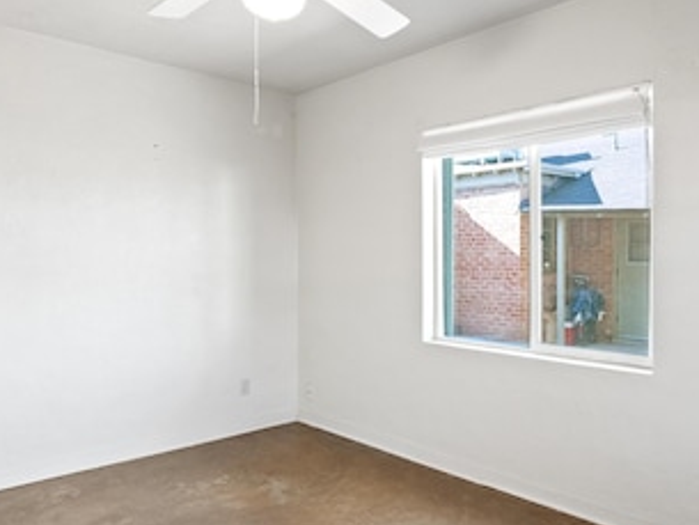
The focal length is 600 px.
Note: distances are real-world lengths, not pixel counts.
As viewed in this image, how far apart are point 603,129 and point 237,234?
2.71 metres

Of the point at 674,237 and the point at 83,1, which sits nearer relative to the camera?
the point at 674,237

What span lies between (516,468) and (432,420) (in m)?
0.67

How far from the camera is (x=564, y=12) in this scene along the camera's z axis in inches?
115

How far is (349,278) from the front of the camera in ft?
14.3

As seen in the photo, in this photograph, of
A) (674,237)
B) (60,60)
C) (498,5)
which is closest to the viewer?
(674,237)

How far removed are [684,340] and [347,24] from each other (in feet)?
7.71

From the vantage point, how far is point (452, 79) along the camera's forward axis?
11.6ft

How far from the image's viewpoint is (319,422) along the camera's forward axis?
463cm

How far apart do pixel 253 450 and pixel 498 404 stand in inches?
69.4

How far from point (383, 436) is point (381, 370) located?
0.45m

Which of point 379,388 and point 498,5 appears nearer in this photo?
point 498,5

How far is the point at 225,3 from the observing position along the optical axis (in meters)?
3.11

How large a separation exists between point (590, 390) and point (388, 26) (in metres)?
1.96

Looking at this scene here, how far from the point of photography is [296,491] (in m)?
3.39

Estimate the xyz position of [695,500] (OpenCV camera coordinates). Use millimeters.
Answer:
(1518, 1038, 2448)

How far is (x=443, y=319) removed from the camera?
3.86m

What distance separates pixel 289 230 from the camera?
15.7ft

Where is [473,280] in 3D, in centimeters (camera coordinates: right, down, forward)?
(81, 12, 375)

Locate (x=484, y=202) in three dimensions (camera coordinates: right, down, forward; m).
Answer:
(0.87, -0.37, 3.65)

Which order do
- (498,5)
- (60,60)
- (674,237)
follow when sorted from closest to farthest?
(674,237)
(498,5)
(60,60)

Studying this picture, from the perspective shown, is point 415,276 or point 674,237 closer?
point 674,237

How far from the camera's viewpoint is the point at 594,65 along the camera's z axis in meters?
2.80
